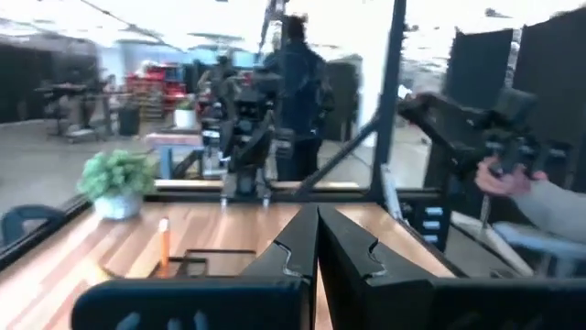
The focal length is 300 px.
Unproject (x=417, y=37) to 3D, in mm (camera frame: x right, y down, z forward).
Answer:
(1456, -1553, 3509)

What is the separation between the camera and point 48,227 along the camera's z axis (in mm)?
566

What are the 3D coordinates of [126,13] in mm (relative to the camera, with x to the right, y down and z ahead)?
(-2445, -2240, 4264)

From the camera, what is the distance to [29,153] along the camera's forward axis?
419.2 cm

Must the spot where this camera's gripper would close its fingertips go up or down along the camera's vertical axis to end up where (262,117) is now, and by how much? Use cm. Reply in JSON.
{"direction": "up", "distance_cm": 12.5}

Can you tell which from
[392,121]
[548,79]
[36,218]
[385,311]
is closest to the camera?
[385,311]

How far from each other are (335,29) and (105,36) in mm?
3379

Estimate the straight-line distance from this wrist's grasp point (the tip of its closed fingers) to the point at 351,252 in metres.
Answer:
0.041

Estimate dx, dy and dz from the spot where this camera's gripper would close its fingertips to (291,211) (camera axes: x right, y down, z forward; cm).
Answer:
(-1.9, 9.2, 64.6)

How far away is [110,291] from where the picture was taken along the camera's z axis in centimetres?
3.4

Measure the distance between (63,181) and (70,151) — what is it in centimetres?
144.6

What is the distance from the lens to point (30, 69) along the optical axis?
4294mm

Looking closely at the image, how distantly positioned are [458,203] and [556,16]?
205.6cm

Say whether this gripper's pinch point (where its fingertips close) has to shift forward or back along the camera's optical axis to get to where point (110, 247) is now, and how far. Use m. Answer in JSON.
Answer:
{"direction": "forward", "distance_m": 0.431}

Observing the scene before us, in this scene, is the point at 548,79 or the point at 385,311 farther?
the point at 548,79

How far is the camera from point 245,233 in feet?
2.055

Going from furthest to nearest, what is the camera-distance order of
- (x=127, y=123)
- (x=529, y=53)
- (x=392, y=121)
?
(x=127, y=123) > (x=529, y=53) > (x=392, y=121)

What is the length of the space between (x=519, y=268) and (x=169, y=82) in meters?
4.813

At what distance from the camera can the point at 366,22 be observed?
414.6 cm

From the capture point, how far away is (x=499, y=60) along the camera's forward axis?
2.462 metres

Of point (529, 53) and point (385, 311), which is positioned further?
point (529, 53)

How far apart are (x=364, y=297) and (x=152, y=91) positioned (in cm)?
520.5

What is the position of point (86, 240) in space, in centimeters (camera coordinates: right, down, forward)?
(-39.5, 13.8, 55.6)

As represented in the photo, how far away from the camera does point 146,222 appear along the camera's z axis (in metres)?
0.648

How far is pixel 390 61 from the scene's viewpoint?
29.00 inches

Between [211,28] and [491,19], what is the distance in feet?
11.919

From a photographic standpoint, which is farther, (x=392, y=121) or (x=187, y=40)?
(x=187, y=40)
